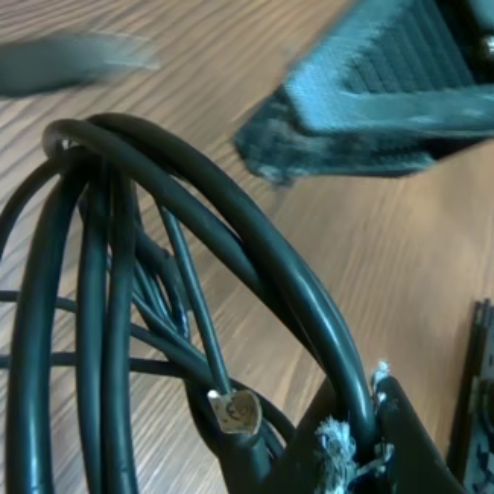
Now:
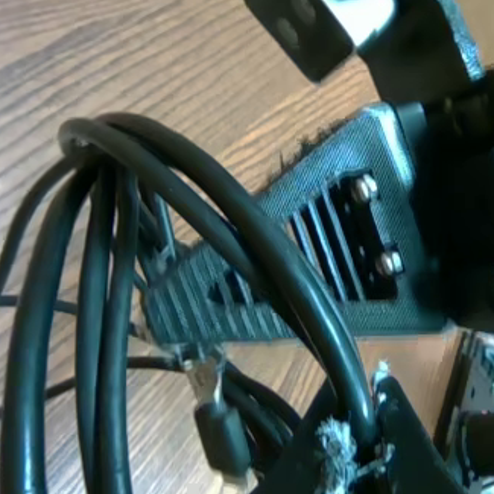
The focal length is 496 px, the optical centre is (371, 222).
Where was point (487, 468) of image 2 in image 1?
out of view
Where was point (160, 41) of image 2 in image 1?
[133, 41]
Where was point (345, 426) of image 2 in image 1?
on the gripper
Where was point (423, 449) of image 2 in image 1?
on the gripper
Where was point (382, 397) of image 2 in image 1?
on the gripper
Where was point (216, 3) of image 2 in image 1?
out of view
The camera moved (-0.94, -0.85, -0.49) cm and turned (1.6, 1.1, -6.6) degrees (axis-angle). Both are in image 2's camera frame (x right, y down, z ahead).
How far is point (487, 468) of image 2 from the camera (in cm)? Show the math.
Same point in image 1: out of view, so can't triangulate
Estimated depth ~ 47.0 cm
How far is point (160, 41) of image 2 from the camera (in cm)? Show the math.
Same point in image 1: (133, 41)
Lens distortion: small
Without the rotation = (133, 41) rotated by (-1.6, -1.1, 6.6) degrees = (145, 28)
Shift in x = 145 - 160 = -15 px
Pixels from centre = 145 - 371 = -226 px
Depth = (focal length * move right - pixels from centre * move ahead) / shift = (496 * (-0.94) - (-226) * (-0.49)) / (-15) = (-466.24 - 110.74) / (-15) = -576.98 / (-15) = 38.5 cm
